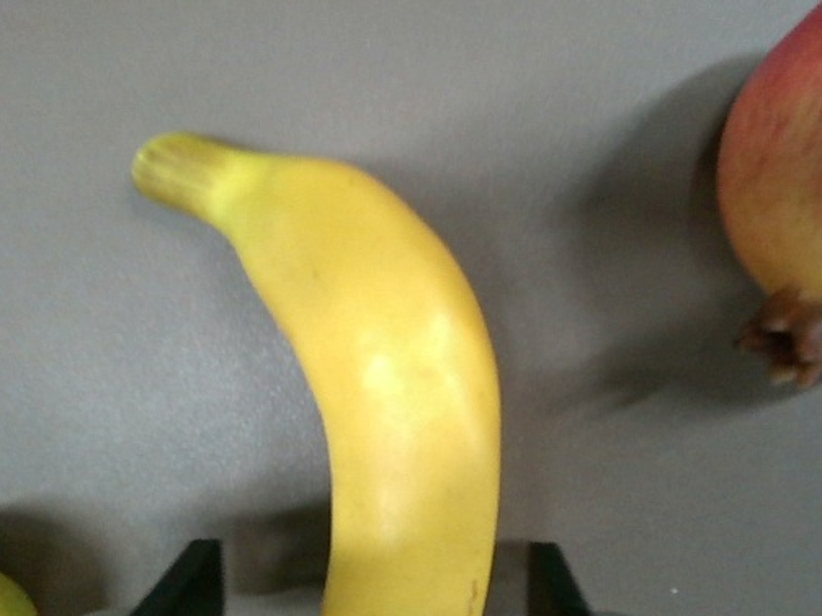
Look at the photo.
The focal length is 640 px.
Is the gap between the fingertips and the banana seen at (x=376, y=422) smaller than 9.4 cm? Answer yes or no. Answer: yes
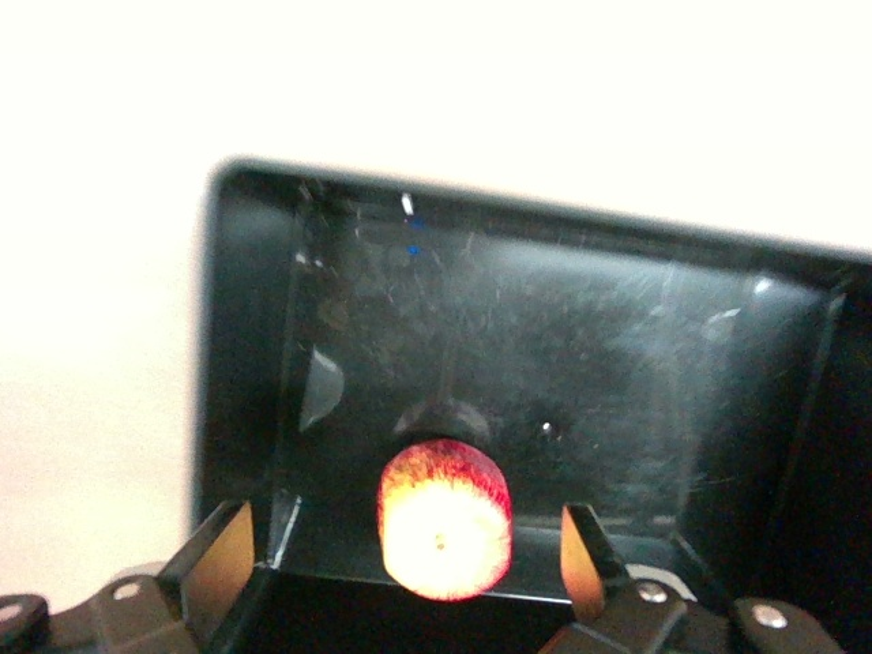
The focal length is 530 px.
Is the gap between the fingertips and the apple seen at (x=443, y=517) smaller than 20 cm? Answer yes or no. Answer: yes
